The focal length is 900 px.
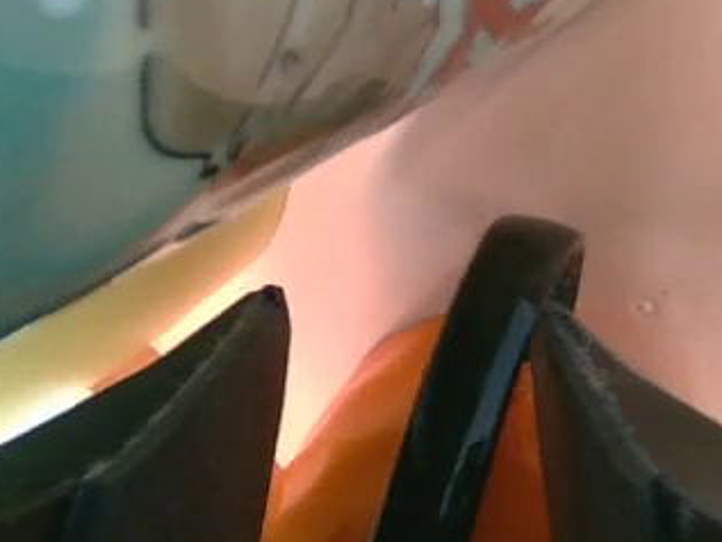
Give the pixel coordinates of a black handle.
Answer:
(474, 411)

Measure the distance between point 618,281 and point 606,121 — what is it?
3.2 centimetres

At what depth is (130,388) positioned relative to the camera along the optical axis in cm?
10.5

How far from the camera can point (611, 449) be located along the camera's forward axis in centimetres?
8.4

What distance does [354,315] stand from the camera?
20.1 cm

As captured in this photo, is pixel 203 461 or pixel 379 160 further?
pixel 379 160

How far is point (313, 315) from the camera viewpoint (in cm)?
20.6

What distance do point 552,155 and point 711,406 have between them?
0.060 meters

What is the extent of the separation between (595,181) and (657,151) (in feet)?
0.042

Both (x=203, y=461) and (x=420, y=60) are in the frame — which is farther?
(x=203, y=461)

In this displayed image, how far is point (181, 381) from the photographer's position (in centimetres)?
10.7

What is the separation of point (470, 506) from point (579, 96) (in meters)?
0.077

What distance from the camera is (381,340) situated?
0.658 feet

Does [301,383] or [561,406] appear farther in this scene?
[301,383]

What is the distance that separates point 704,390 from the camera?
17.3cm

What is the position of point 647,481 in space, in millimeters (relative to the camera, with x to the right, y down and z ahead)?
(24, 17, 74)

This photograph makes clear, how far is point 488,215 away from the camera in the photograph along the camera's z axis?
0.175m

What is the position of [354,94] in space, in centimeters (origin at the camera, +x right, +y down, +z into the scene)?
(0.0, -1.4, 7.1)
